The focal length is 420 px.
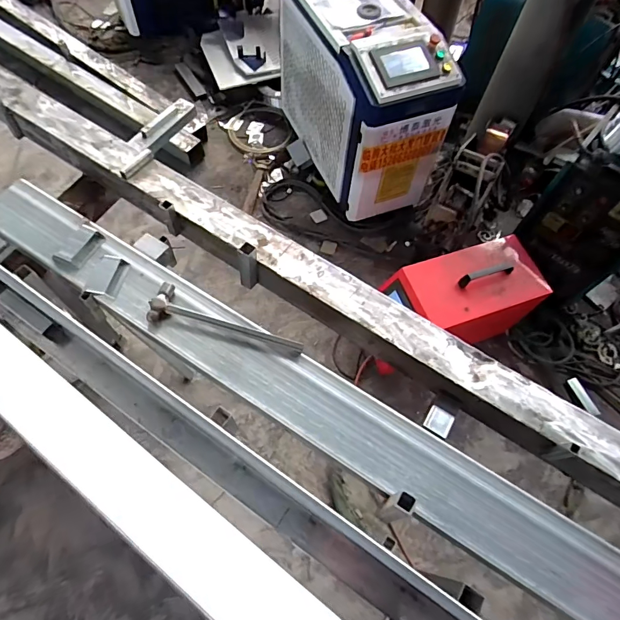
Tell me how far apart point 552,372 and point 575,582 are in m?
1.086

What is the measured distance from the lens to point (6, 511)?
4.411ft

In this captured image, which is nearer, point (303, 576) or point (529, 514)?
point (303, 576)

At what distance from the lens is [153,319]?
0.907 m

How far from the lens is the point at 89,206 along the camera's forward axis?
3.788 ft

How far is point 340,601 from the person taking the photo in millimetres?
682

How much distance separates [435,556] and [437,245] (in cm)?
111.6

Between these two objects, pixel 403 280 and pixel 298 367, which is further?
pixel 403 280

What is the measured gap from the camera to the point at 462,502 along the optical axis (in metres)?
0.779

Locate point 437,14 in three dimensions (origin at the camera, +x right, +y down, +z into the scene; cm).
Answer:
(63.5, -147.8, 210.1)

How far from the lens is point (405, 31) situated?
141.0 cm

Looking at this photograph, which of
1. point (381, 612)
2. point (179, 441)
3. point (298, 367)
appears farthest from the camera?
point (298, 367)

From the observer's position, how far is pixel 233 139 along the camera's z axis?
2161 mm

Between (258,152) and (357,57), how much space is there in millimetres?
851

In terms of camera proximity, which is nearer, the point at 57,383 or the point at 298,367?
the point at 57,383

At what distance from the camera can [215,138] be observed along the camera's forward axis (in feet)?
7.073

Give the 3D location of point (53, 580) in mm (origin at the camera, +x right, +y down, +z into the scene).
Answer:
(-779, 823, 1279)

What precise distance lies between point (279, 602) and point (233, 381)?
412 millimetres

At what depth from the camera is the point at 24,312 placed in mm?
846

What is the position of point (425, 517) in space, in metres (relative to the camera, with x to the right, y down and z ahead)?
(0.208, 0.373, 0.757)

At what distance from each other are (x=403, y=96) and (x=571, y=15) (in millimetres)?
560

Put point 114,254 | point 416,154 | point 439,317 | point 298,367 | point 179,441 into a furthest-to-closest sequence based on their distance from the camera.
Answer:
point 416,154
point 439,317
point 114,254
point 298,367
point 179,441

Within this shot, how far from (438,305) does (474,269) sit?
164mm
